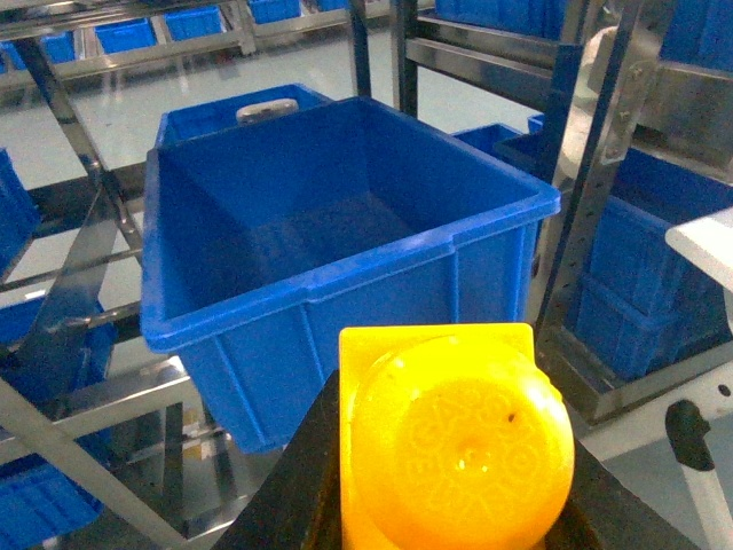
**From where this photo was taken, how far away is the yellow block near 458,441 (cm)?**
6.0 cm

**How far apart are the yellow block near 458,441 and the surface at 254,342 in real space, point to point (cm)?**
30.2 cm

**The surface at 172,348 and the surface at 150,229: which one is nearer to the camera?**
the surface at 172,348

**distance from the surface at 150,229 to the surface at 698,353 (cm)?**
93.0 cm

